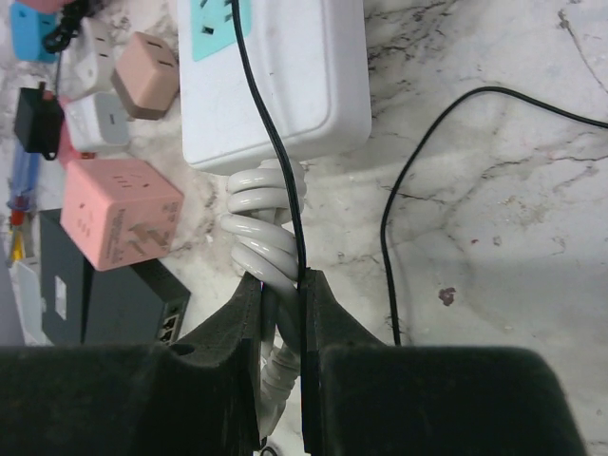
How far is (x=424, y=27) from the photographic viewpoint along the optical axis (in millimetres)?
167

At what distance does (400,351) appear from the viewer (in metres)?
0.03

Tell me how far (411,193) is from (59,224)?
0.36 metres

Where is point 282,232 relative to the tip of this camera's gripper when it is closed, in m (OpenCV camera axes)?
(-0.003, -0.019, -0.019)

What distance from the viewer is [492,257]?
166mm

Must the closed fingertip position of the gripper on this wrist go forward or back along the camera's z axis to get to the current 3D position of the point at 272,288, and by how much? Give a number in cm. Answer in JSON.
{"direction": "back", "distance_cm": 2.4}

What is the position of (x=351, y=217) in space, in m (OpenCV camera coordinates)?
(0.024, -0.007, 0.204)

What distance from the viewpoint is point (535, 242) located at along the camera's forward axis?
155 millimetres

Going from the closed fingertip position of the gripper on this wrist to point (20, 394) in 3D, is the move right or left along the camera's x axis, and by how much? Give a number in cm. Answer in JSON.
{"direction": "left", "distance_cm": 1.9}

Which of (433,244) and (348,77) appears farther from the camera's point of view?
(433,244)

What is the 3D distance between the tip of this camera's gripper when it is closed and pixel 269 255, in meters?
0.03

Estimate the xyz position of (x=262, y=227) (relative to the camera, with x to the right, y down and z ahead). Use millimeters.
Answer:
(-15, -1, 128)

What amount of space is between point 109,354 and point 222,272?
0.24 metres

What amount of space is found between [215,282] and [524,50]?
0.23 meters

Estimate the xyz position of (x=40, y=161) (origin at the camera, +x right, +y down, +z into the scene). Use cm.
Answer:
(-31.2, -8.0, 43.1)

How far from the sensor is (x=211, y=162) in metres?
0.15

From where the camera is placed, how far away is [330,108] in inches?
4.62

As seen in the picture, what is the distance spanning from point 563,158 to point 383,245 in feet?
0.28

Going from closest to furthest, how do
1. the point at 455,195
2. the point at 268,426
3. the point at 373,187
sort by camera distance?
the point at 268,426 → the point at 455,195 → the point at 373,187

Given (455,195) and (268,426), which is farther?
(455,195)

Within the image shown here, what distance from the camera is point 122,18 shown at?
295 mm

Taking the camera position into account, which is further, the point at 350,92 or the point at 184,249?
the point at 184,249

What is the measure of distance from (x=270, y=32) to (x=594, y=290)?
0.518ft

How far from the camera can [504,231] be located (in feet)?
0.53

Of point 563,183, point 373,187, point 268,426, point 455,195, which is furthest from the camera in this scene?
point 373,187

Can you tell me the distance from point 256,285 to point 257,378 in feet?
0.13

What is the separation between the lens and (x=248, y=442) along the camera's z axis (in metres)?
0.08
